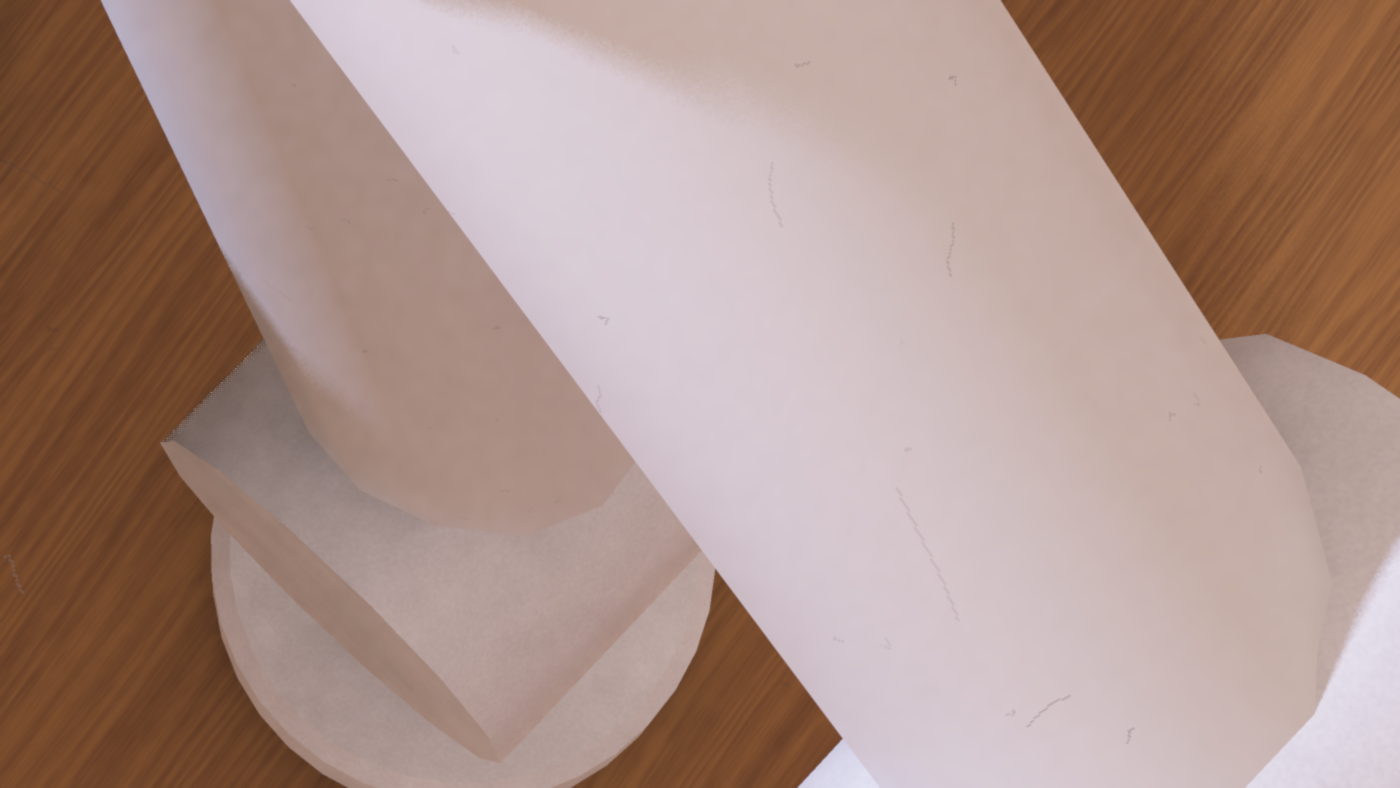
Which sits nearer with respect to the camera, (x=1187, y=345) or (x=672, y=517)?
(x=1187, y=345)

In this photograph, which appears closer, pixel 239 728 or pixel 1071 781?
pixel 1071 781

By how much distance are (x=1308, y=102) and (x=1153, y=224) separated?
1.87 inches

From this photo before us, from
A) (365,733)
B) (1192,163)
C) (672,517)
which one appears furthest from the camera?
(1192,163)

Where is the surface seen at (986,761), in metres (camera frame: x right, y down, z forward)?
(0.033, 0.042, 0.484)

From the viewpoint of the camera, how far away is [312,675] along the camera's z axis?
2.972ft

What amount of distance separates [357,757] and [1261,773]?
1.442ft

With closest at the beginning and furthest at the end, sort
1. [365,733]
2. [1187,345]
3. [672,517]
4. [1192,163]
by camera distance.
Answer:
[1187,345]
[672,517]
[365,733]
[1192,163]

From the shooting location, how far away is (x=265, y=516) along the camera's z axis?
72.7 cm

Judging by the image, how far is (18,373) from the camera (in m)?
0.947

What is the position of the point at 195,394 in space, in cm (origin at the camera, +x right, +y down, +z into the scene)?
(-11.2, 0.0, 95.0)

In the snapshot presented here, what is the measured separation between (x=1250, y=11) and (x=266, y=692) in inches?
11.05

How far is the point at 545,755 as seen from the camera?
90.8 centimetres

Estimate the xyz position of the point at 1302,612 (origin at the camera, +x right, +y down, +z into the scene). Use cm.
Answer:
(6.9, 2.5, 48.9)

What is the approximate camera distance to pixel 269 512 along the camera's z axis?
28.31 inches

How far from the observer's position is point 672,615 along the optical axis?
36.06 inches

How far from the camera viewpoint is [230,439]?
73.0 cm

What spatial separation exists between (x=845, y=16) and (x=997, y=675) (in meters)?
0.081

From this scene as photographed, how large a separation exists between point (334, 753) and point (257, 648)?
28mm

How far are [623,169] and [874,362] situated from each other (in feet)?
0.118

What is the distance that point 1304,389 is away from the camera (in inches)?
20.08

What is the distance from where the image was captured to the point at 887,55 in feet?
1.452
